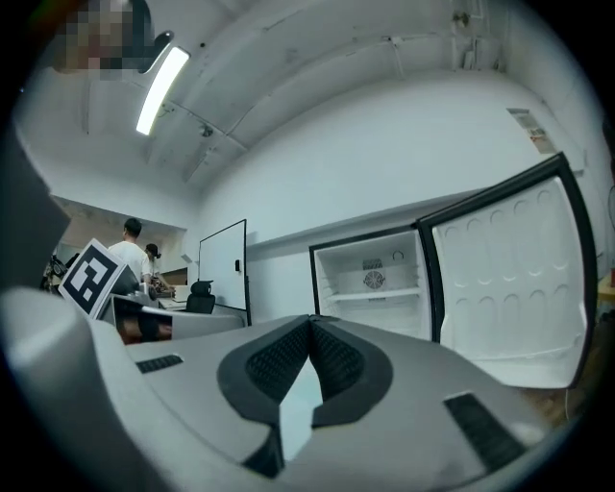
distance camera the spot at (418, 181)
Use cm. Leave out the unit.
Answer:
79
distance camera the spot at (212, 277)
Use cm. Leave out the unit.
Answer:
157
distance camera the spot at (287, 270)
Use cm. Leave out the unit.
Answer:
138
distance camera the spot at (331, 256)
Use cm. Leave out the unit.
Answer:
62
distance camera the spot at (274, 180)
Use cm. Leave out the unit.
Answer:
147
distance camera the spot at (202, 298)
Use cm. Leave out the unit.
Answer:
119
